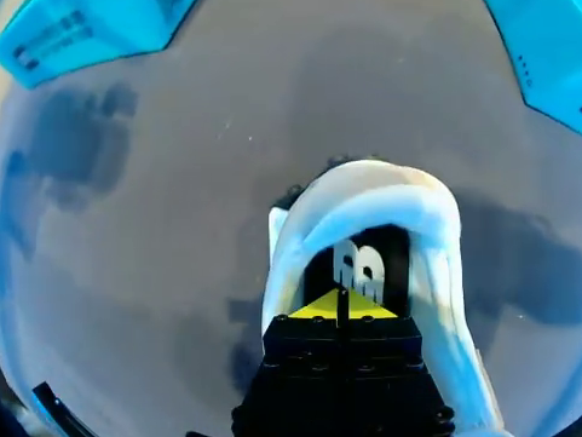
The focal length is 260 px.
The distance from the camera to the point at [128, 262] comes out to 17.8 centimeters.
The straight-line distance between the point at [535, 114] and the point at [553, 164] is 6.7 centimeters.
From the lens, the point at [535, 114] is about 17.9 centimeters away.
